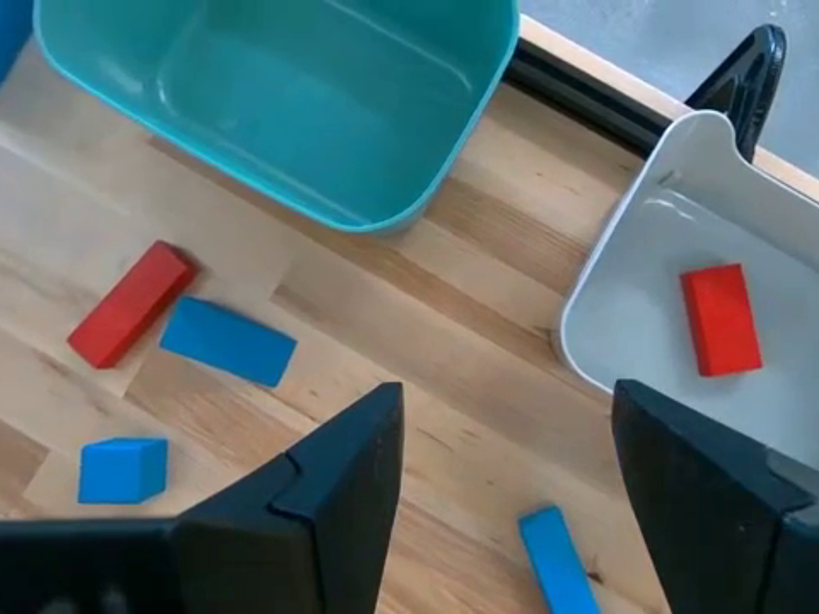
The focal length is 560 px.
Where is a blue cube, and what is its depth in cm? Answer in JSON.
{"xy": [123, 461], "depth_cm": 28.6}
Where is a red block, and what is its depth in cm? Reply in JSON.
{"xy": [162, 273], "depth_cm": 30.7}
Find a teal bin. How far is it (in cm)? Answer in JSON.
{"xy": [321, 94], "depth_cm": 33.3}
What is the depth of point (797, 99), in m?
1.24
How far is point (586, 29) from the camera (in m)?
1.23
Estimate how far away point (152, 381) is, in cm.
31.9
